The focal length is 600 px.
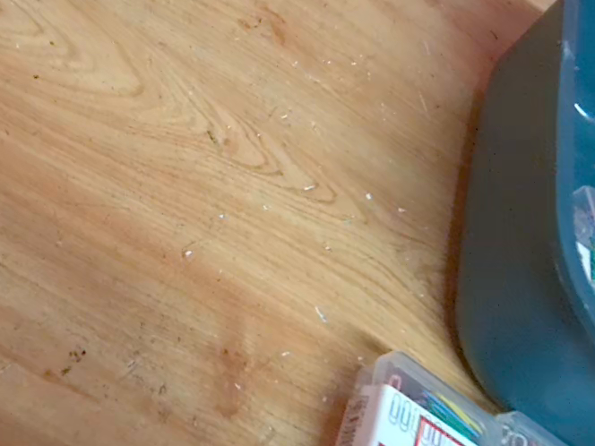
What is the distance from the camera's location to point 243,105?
0.945ft

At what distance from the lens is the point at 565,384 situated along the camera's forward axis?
0.805 feet

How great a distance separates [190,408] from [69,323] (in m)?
0.05

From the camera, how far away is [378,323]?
27.3 cm

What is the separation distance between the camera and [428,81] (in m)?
0.38

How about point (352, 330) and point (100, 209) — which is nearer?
point (100, 209)

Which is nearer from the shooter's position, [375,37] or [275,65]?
[275,65]

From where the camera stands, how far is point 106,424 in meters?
0.19

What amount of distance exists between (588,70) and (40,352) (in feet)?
1.16

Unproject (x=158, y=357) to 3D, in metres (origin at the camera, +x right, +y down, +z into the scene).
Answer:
(-0.050, 0.045, 0.209)

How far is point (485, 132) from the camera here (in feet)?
1.14

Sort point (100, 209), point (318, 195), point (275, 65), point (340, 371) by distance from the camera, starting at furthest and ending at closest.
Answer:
point (275, 65), point (318, 195), point (340, 371), point (100, 209)

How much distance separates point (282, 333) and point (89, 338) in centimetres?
7.9

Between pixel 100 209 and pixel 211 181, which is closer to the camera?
pixel 100 209

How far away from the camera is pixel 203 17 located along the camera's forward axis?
0.30m

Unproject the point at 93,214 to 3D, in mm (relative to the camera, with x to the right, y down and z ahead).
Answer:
(-77, -3, 219)

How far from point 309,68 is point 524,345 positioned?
0.16 metres

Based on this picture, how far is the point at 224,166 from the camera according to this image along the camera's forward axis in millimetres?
265

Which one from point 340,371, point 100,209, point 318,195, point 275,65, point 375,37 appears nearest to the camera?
point 100,209

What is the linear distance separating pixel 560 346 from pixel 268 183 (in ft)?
0.40

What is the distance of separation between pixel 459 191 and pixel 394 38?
0.312 ft

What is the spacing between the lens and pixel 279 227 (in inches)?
10.50

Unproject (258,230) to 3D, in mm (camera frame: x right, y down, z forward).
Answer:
(-18, 3, 260)
